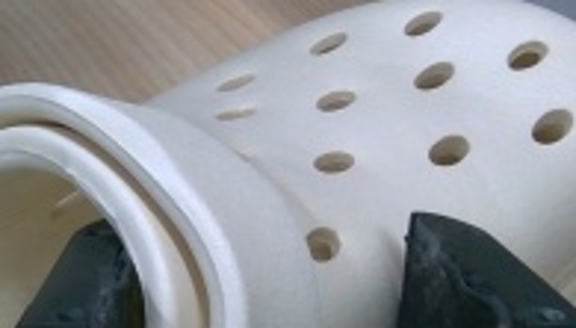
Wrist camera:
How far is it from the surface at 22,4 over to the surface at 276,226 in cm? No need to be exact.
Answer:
About 22 centimeters.
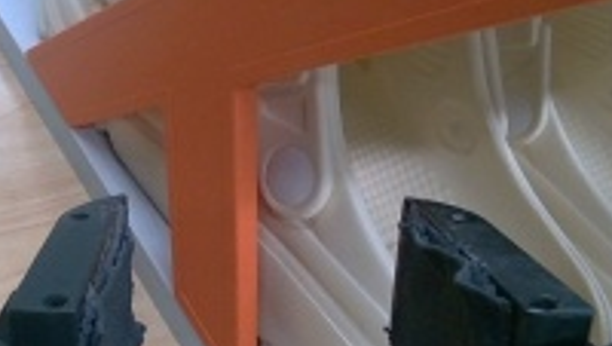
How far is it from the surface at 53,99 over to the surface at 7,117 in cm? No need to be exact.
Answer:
About 2 centimeters.
